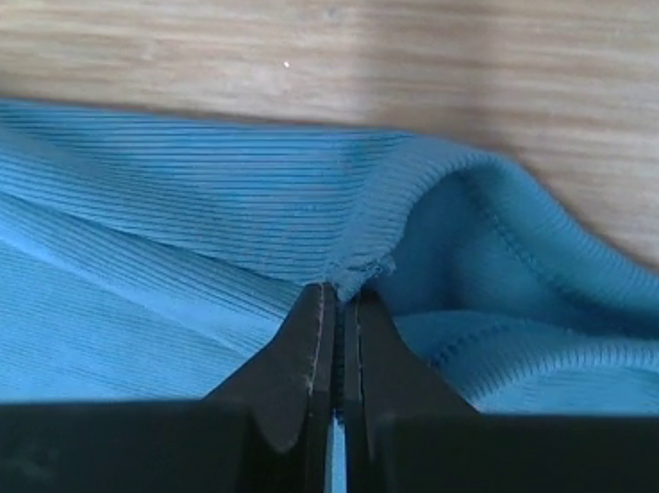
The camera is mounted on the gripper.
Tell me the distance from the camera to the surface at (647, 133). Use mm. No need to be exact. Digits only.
144
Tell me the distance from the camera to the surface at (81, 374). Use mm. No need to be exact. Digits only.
220
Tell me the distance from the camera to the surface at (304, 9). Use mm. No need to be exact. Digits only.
155
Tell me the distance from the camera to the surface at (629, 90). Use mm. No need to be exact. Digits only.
141
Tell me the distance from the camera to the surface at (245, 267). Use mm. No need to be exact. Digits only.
180
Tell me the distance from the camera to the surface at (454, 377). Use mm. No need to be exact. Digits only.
153
